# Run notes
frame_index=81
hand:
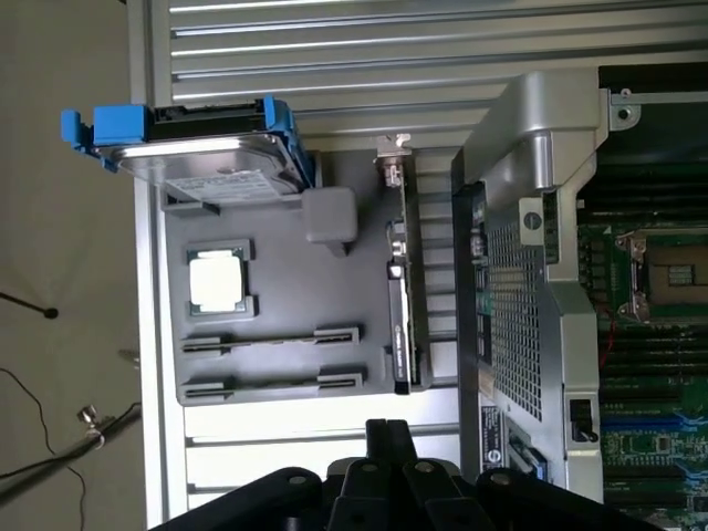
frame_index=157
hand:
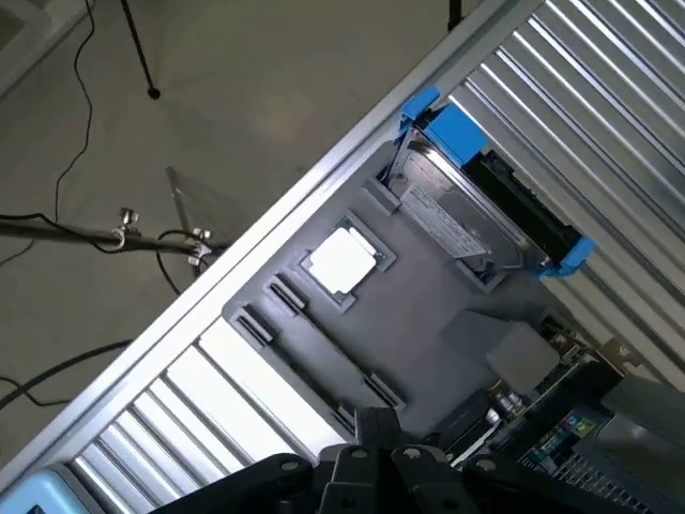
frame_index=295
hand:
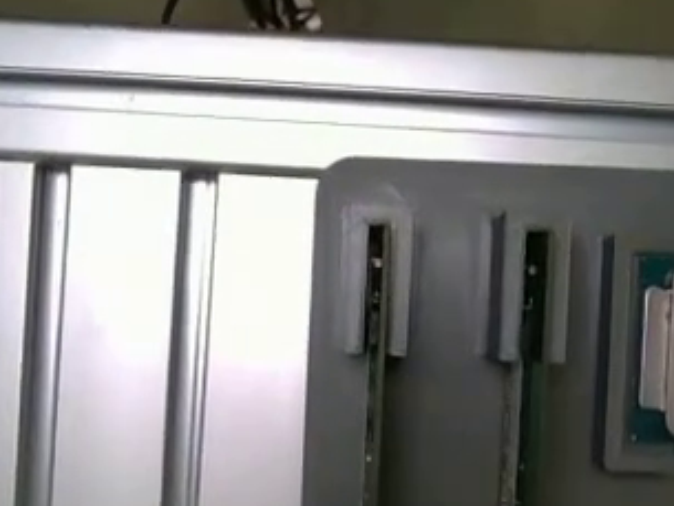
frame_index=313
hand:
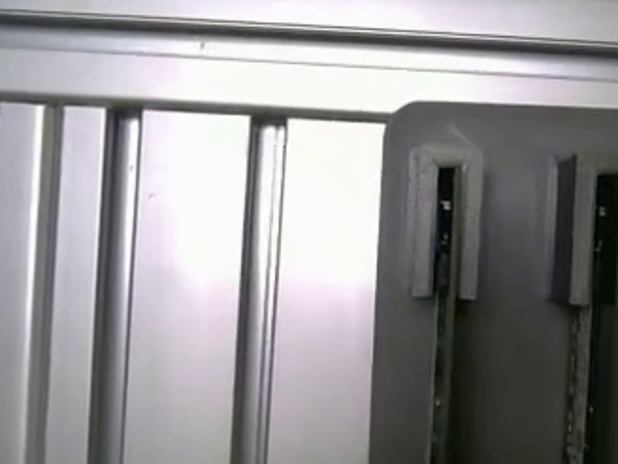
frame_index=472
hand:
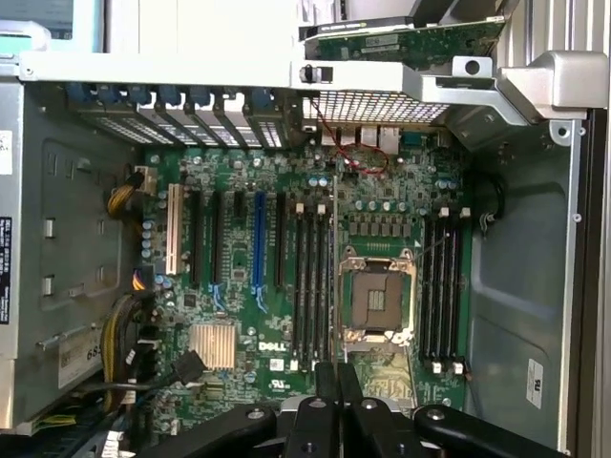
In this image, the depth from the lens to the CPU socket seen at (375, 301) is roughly 14.5 in.
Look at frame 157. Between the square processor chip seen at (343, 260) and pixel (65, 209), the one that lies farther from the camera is pixel (65, 209).
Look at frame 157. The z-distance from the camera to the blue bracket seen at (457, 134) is 7.9 in.
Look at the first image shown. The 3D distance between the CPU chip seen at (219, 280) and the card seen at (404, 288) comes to 6.2 in.
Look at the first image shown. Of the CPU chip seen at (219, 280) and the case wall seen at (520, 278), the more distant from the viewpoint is the CPU chip.
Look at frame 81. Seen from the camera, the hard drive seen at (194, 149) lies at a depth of 9.1 in.
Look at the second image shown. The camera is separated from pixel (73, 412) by 14.0 in.
